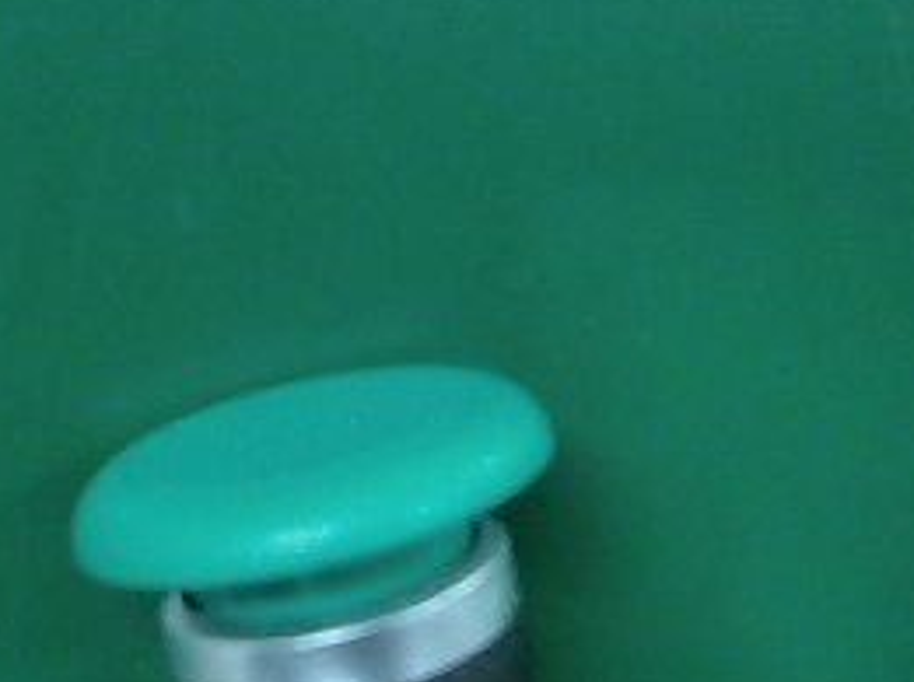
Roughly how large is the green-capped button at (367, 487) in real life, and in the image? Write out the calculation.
Real size ≈ 4.1 cm
Edge pixels: (77, 559), (553, 441)
Size in pixels = √((553 − 77)² + (559 − 441)²) = 490 px
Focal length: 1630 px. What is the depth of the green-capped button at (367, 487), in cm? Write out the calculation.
Distance from the camera = focal length × real size ÷ size in pixels = 1630 × 4.1 ÷ 490 = 13.6 cm
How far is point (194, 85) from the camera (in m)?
0.137
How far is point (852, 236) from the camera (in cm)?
14.1
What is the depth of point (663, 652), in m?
0.146
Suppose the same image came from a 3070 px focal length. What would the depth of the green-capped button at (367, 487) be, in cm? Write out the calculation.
Distance from the camera = focal length × real size ÷ size in pixels = 3070 × 4.1 ÷ 490 = 25.7 cm
